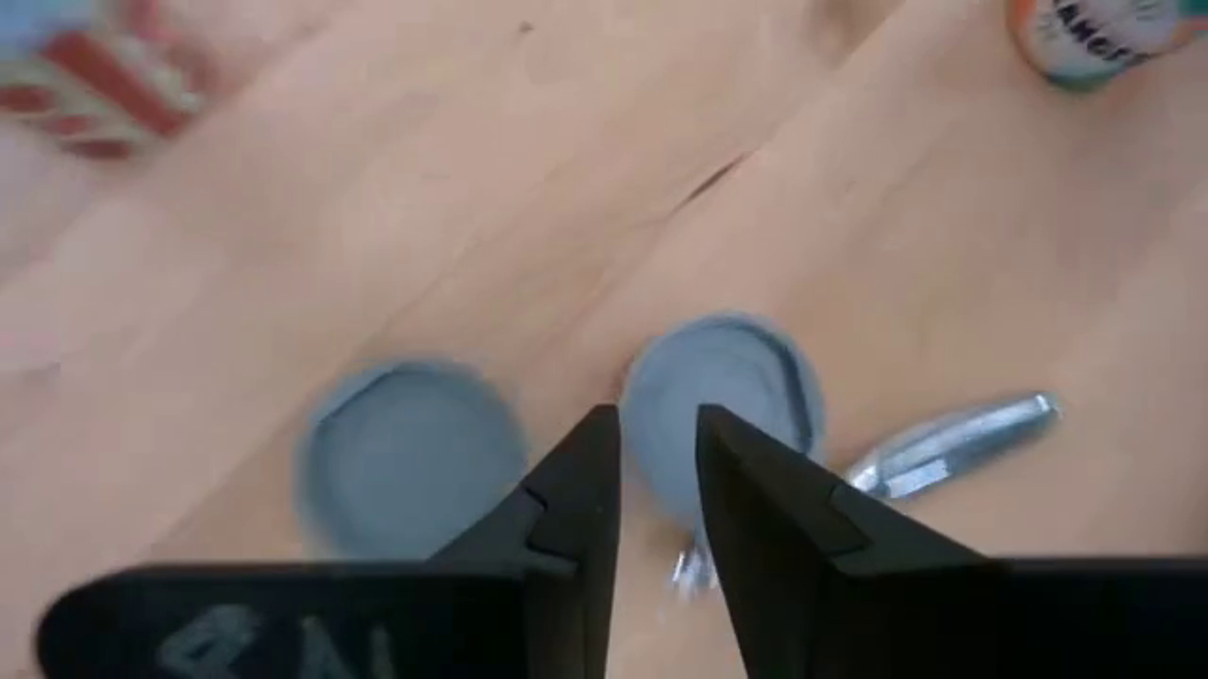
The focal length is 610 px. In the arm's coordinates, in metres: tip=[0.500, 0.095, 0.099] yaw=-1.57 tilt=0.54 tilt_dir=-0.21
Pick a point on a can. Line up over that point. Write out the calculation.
Can: pixel (1084, 38)
Where the gripper would land: (593, 441)
Error right in the image ≈ 0.182 m
Error up in the image ≈ 0.151 m
Image right, in the arm's axes = (cos(yaw), sin(yaw)) = (cos(-1.57), sin(-1.57)) = (0.001, -1.000)
Image up, in the arm's axes = (-sin(yaw), cos(yaw)) = (1.000, 0.001)
Move = error right × image right + error up × image up = 0.182 × (0.001, -1.000) + 0.151 × (1.000, 0.001) = (0.151, -0.182) m
New position = tip + move = (0.500, 0.095) + (0.151, -0.182) = (0.651, -0.087) m
Length of the move = √(0.151² + (-0.182)²) = 0.236 m
Already lined up (within 0.02 m)? 0.236 ≥ 0.02, so no
